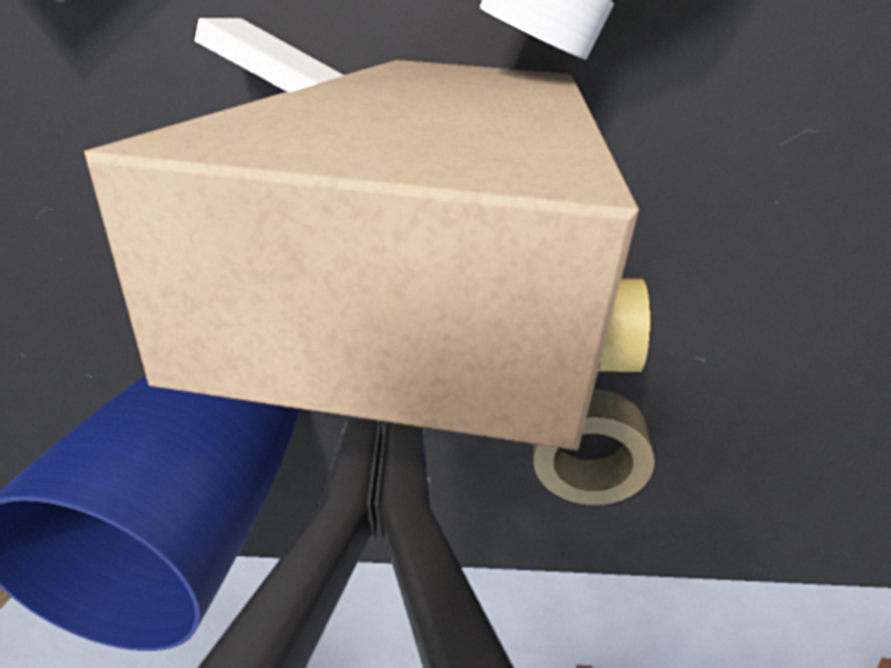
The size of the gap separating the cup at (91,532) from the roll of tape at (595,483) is 4.1 in.
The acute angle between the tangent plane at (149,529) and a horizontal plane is 90°.
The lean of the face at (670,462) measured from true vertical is 90°.
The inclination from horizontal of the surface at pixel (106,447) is 89°.
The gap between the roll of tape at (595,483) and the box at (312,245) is 3.6 in.
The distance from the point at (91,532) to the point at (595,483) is 8.0 in.
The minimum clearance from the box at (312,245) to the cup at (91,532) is 3.9 in.
